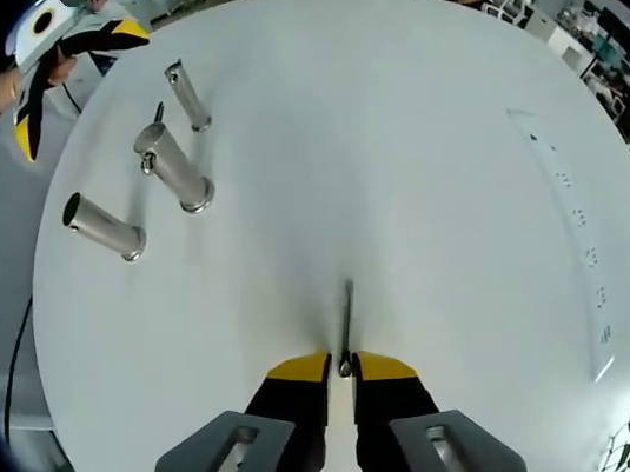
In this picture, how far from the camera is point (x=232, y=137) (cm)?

17.2 centimetres

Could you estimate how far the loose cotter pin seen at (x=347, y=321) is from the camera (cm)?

12.6 centimetres

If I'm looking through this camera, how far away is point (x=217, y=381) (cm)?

11.7 centimetres

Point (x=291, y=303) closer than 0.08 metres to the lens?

No

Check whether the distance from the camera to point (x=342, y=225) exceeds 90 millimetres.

Yes

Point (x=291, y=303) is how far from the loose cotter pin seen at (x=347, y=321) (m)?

0.032 metres

